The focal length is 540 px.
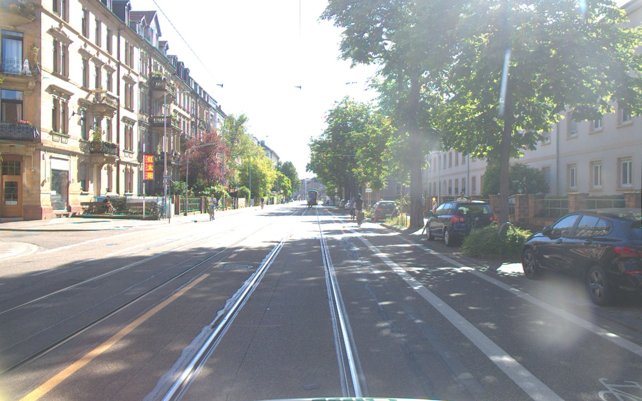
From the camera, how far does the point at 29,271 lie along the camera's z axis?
11.2m

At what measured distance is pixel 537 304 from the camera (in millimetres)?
8250

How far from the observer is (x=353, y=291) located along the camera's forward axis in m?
8.79

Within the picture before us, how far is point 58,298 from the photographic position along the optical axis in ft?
26.7

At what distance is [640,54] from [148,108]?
48.9 metres

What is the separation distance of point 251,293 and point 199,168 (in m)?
53.1

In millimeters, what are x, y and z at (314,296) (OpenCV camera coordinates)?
(-175, 1453, 8281)

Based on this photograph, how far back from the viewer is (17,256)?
1499 centimetres

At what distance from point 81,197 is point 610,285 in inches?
1480

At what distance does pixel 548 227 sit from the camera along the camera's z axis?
34.0 feet

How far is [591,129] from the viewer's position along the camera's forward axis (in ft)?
98.3

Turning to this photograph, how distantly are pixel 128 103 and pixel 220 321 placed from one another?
4551 cm

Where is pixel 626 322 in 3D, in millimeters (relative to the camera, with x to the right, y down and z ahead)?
(4048, 1618, 7287)

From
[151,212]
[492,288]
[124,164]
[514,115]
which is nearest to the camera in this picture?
[492,288]

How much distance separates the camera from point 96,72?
139 feet

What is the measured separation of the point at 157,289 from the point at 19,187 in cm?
2827

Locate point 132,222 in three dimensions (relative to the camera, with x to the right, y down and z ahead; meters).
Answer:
(-11.62, 1.45, 32.36)

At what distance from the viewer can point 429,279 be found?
10484mm

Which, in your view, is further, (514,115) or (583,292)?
(514,115)

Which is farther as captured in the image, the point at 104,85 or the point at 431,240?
the point at 104,85

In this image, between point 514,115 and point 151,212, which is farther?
point 151,212

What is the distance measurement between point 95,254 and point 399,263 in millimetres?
8095

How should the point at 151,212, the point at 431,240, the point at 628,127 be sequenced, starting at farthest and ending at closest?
the point at 151,212 > the point at 628,127 > the point at 431,240
